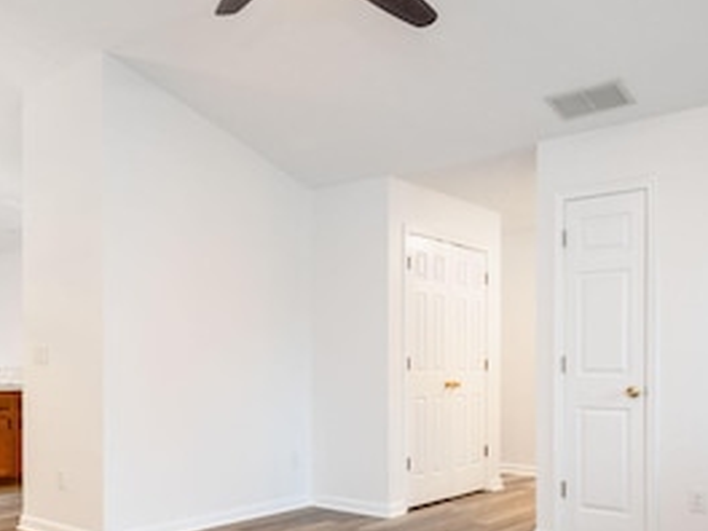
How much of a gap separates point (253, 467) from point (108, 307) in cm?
167

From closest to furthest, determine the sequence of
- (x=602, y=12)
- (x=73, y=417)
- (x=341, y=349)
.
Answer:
1. (x=602, y=12)
2. (x=73, y=417)
3. (x=341, y=349)

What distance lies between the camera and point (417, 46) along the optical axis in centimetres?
411

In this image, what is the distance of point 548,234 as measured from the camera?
4.69 m

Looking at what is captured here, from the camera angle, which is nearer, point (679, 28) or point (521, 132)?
point (679, 28)

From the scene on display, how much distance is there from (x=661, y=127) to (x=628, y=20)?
2.96ft

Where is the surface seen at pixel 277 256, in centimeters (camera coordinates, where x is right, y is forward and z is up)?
(-62, 569, 4)

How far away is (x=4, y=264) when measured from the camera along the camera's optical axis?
378 inches

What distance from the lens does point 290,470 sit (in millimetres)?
5510

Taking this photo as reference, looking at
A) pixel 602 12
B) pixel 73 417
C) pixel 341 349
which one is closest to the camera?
pixel 602 12

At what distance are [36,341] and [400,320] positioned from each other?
8.68 ft

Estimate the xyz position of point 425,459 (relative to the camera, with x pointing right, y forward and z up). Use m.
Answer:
(0.56, 5.62, -1.59)

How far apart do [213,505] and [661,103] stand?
3757 mm

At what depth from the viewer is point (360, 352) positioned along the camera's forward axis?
18.2 feet

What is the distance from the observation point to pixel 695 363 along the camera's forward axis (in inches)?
160

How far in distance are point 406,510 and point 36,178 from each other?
361 centimetres

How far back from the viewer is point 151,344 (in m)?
4.62

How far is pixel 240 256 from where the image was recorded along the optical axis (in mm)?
5368

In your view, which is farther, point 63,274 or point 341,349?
point 341,349

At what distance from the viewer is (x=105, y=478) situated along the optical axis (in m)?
4.21

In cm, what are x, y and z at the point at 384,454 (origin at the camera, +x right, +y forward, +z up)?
(22, 528, -145)

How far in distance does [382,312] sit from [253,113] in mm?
1694

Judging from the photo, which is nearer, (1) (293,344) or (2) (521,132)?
(2) (521,132)
